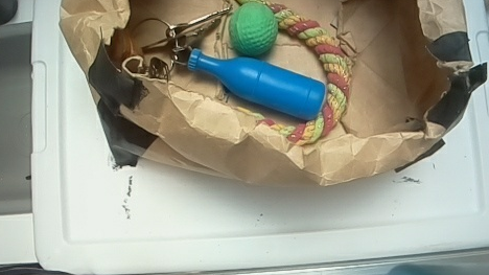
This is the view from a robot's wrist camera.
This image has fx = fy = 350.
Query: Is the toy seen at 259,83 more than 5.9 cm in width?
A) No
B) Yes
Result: A)
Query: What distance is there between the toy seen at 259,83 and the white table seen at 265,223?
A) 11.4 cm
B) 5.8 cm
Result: A)
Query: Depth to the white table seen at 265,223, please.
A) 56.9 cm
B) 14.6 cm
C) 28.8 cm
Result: C)
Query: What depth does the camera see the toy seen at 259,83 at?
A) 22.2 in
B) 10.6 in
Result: B)
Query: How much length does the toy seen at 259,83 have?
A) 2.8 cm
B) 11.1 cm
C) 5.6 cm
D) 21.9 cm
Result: B)
